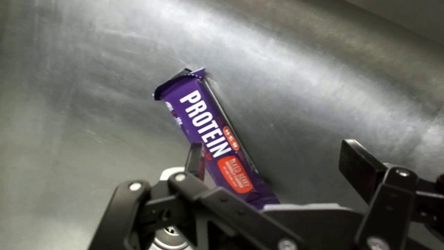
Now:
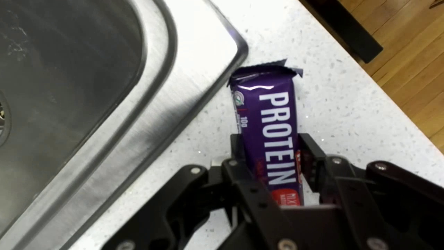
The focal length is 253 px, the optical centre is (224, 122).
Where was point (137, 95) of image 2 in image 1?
out of view
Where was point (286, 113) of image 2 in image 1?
moved
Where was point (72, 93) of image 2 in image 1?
[292, 189]
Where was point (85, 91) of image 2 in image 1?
[312, 182]
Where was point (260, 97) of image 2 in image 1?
moved
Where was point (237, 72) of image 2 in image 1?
moved
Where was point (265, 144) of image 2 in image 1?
moved
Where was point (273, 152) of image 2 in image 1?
moved
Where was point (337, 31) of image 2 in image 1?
out of view
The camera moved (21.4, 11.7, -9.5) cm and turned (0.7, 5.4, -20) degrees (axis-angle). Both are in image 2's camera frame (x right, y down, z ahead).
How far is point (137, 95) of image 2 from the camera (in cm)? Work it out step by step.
Same point in image 1: out of view, so can't triangulate
Estimated depth: about 19.2 cm
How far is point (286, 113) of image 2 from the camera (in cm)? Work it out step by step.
Same point in image 1: it moved, so can't triangulate
Estimated depth: about 14.5 cm
